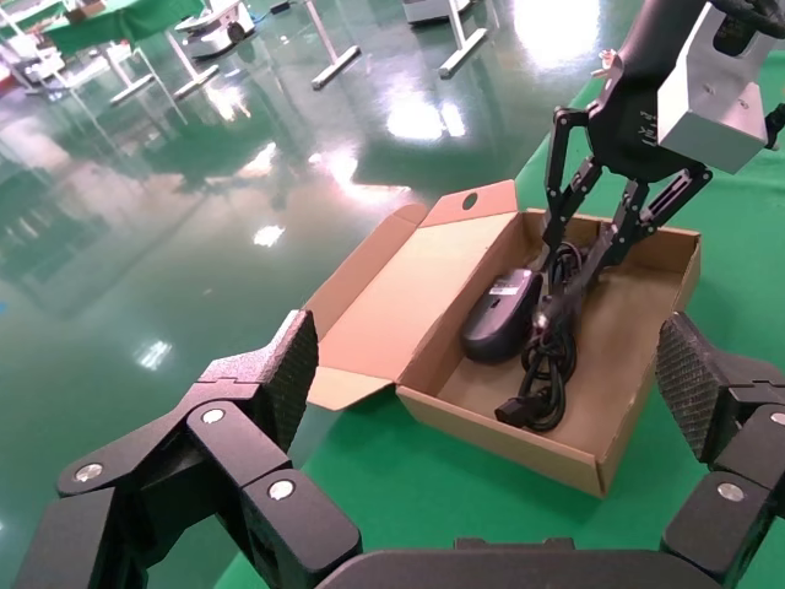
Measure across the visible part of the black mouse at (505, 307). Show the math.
True size ≈ 10.3 cm
Opposite edges: (479, 362), (525, 269)
Size in the image = sqrt((525 - 479)^2 + (362 - 269)^2) = 104 px
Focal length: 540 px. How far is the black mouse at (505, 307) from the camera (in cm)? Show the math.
Depth = focal length * true size / size in the image = 540 * 10.3 / 104 = 53.5 cm
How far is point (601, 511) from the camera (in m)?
0.385
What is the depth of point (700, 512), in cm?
8.2
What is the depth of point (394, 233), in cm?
67.1
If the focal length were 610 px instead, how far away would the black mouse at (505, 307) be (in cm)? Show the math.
Depth = focal length * true size / size in the image = 610 * 10.3 / 104 = 60.4 cm
